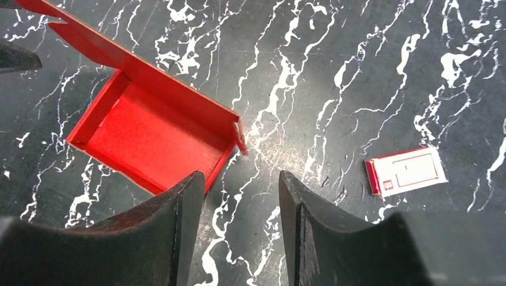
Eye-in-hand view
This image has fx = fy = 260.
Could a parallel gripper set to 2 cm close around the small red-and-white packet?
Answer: No
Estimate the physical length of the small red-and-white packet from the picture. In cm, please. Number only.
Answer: 7.3
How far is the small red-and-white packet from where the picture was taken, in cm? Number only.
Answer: 25.6
